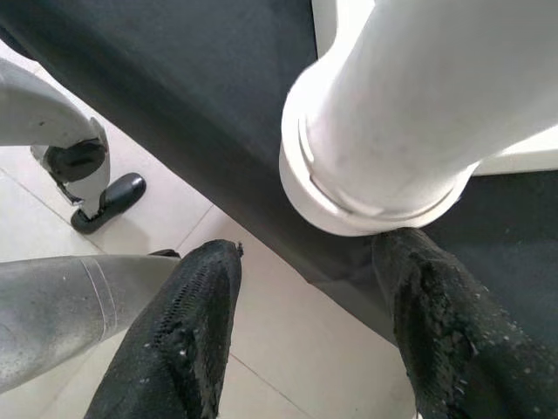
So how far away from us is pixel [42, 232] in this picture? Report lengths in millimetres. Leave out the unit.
788
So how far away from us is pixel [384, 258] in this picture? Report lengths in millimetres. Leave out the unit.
89
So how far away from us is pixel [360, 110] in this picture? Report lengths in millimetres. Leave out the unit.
68
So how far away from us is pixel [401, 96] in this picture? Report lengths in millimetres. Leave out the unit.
61
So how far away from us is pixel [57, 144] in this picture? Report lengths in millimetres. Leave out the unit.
424
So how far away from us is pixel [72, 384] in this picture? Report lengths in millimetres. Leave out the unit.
756
